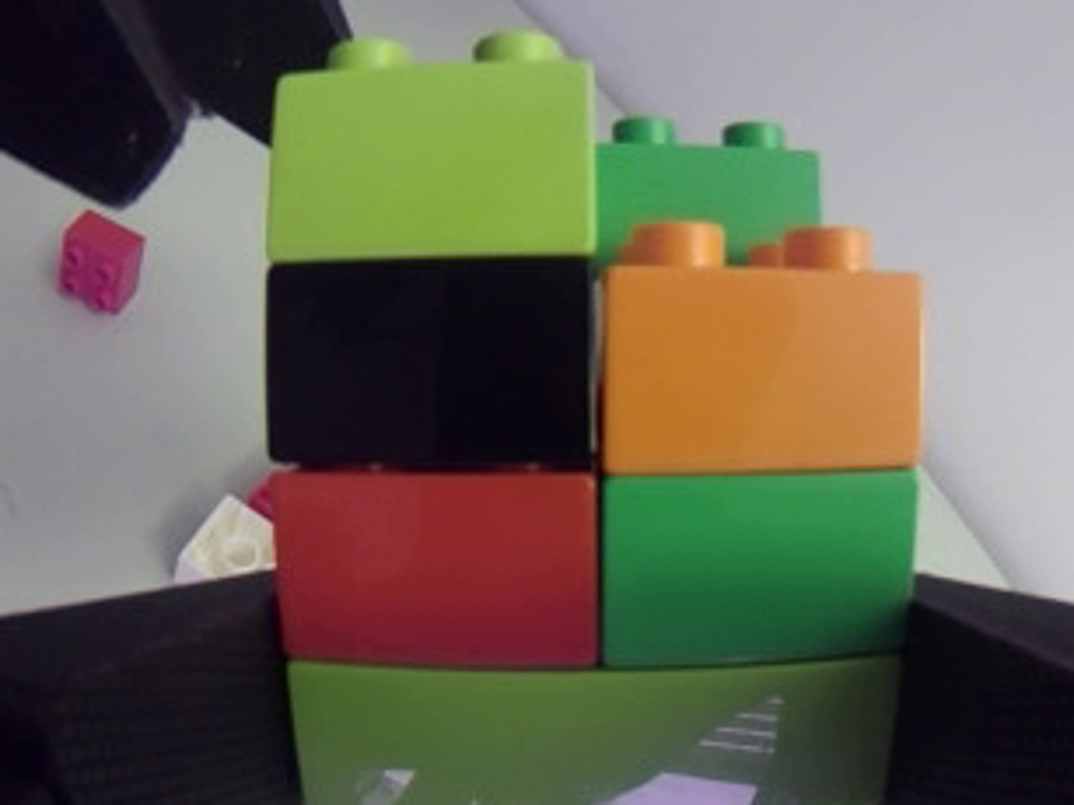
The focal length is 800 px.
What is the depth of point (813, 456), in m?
0.079
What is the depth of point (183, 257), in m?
0.330
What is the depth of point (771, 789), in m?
0.081
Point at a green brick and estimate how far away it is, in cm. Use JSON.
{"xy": [757, 561], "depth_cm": 8.0}
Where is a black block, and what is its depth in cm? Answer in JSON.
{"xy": [421, 351], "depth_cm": 7.8}
